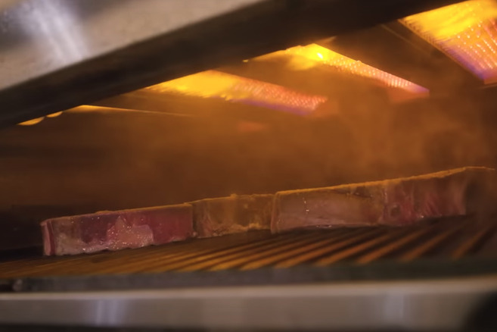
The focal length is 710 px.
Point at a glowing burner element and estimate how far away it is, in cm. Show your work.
Position in the image: (241, 92)
Edges: (147, 87), (323, 102)
Span in pixels = √((323 - 147)² + (102 - 87)²) = 177 px
Actual span ≈ 19.0 cm
Distance = focal length · actual span / span in pixels = 710 · 19.0 / 177 = 76.2 cm
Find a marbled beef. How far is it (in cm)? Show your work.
Position in the image: (116, 230)
Edges: (44, 239), (192, 220)
Span in pixels = √((192 - 44)² + (239 - 220)²) = 149 px
Actual span ≈ 14.5 cm
Distance = focal length · actual span / span in pixels = 710 · 14.5 / 149 = 69.1 cm
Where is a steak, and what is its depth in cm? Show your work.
Position in the image: (384, 201)
Edges: (272, 214), (492, 187)
Span in pixels = √((492 - 272)² + (214 - 187)²) = 222 px
Actual span ≈ 19.8 cm
Distance = focal length · actual span / span in pixels = 710 · 19.8 / 222 = 63.3 cm
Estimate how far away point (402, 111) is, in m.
0.882
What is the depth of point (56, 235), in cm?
69.2
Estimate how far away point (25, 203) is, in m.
0.784
